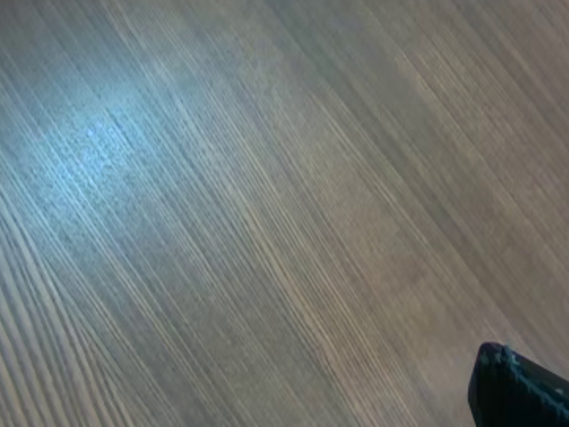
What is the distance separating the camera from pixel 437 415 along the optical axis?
0.364m

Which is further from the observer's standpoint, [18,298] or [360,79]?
[360,79]

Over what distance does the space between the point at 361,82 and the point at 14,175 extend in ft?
0.853

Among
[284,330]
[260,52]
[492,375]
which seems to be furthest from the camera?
[260,52]

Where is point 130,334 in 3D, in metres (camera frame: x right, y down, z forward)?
(-0.097, 0.076, 0.315)

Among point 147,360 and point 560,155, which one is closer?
point 147,360

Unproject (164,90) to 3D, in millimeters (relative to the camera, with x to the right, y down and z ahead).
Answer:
(-85, -87, 352)

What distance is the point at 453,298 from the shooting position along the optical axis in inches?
15.15

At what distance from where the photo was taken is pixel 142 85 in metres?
0.348

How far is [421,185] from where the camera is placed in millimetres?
396

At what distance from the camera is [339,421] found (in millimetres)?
344

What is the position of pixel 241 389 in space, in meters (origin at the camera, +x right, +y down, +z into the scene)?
(-0.028, 0.112, 0.329)

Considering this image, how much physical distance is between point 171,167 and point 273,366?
0.148 m

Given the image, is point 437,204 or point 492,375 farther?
point 437,204

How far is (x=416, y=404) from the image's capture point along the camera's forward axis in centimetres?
36.1

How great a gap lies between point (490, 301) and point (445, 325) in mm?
42

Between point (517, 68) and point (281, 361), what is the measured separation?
0.312m

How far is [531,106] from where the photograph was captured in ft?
1.446

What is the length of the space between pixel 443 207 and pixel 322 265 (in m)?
0.108

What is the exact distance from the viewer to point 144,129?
343 mm

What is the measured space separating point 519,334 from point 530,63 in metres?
0.225

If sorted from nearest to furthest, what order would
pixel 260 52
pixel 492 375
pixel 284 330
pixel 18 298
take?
pixel 492 375 → pixel 18 298 → pixel 284 330 → pixel 260 52

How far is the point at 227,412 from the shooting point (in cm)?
32.4
